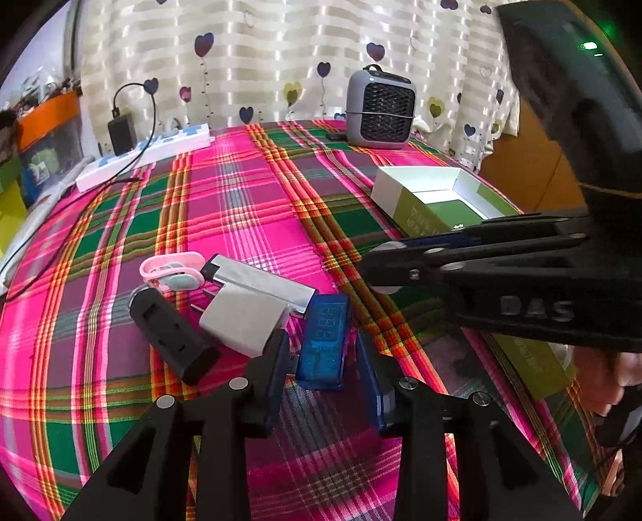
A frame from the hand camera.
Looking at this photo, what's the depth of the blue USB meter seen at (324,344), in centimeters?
11.8 cm
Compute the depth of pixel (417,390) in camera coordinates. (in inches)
2.9 in
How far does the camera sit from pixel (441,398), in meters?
0.071 m
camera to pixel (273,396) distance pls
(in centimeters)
7.6 cm
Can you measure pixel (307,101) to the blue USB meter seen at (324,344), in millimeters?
638 mm
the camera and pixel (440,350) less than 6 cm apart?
no
